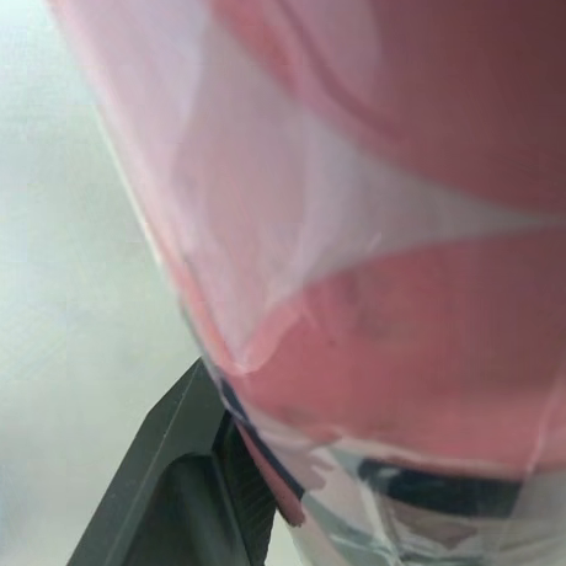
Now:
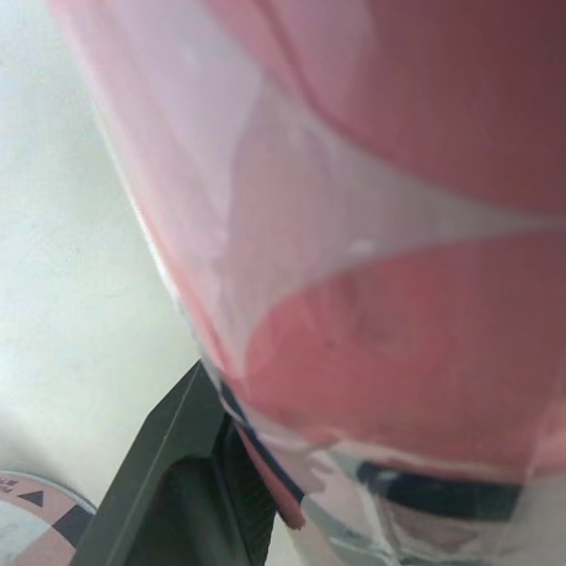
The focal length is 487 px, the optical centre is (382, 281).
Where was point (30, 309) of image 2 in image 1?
out of view
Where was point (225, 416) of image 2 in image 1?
on the gripper
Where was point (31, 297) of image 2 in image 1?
out of view
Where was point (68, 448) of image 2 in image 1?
out of view
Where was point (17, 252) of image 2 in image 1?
out of view
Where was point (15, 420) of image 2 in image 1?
out of view
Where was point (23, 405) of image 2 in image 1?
out of view
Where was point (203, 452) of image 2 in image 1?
on the gripper
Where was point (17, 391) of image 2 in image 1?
out of view
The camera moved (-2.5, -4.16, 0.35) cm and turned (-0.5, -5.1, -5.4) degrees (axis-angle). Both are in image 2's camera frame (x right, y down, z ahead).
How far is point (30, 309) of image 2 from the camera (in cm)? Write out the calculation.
Same point in image 1: out of view, so can't triangulate
Depth by eye ≈ 11.9 cm
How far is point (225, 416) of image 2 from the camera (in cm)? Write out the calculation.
Same point in image 1: it moves with the camera, so can't triangulate
Depth by eye ≈ 6.4 cm
